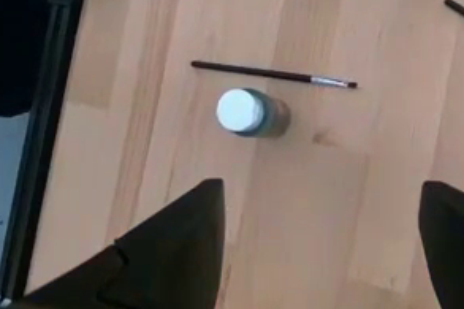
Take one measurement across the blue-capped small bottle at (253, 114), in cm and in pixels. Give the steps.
Actual span ≈ 3.2 cm
Endpoints: (253, 89), (253, 137)
Apparent span = 137 − 89 = 48 px
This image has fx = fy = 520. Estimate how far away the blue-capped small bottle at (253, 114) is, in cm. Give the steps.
Distance from the camera = focal length × actual span ÷ apparent span = 520 × 3.2 ÷ 48 = 34.7 cm
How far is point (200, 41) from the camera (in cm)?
44.7
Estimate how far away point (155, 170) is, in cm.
45.0
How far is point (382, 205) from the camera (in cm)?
40.5
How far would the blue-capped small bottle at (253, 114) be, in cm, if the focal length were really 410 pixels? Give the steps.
Distance from the camera = focal length × actual span ÷ apparent span = 410 × 3.2 ÷ 48 = 27.3 cm
